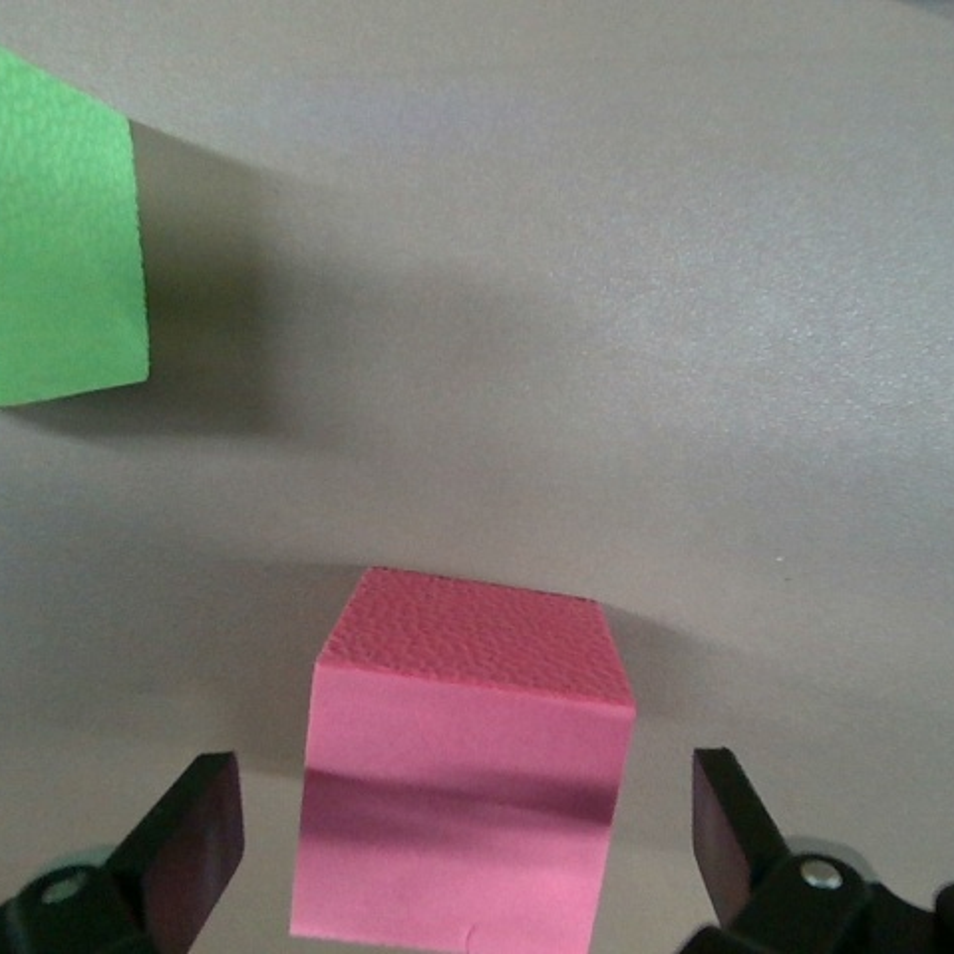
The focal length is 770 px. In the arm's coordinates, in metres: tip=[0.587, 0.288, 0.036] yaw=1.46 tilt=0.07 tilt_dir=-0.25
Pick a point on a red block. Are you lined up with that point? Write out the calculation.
Red block: pixel (466, 784)
Spot straight below the gripper: (468, 760)
Error right in the image: about 0.001 m
Error up in the image: about 0.005 m, ignoring height (the point only appears below the landing spot because of the viewpoint)
Image right, in the arm's axes = (cos(yaw), sin(yaw)) = (cos(1.46), sin(1.46)) = (0.111, 0.994)
Image up, in the arm's axes = (-sin(yaw), cos(yaw)) = (-0.994, 0.111)
Move = error right * image right + error up * image up = 0.001 * (0.111, 0.994) + 0.005 * (-0.994, 0.111) = (-0.005, 0.002) m
New position = tip + move = (0.587, 0.288) + (-0.005, 0.002) = (0.582, 0.290) m
Length of the move = sqrt((-0.005)^2 + 0.002^2) = 0.005 m
Lined up (within 0.02 m)? 0.005 < 0.02, so yes
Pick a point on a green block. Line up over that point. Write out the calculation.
Green block: pixel (8, 221)
Spot straight below the gripper: (468, 760)
Error right in the image: about -0.076 m
Error up in the image: about 0.109 m
Image right, in the arm's axes = (cos(yaw), sin(yaw)) = (cos(1.46), sin(1.46)) = (0.111, 0.994)
Image up, in the arm's axes = (-sin(yaw), cos(yaw)) = (-0.994, 0.111)
Move = error right * image right + error up * image up = -0.076 * (0.111, 0.994) + 0.109 * (-0.994, 0.111) = (-0.117, -0.063) m
New position = tip + move = (0.587, 0.288) + (-0.117, -0.063) = (0.470, 0.225) m
Length of the move = sqrt((-0.117)^2 + (-0.063)^2) = 0.133 m
Lined up before moving (within 0.02 m)? 0.133 >= 0.02, so no
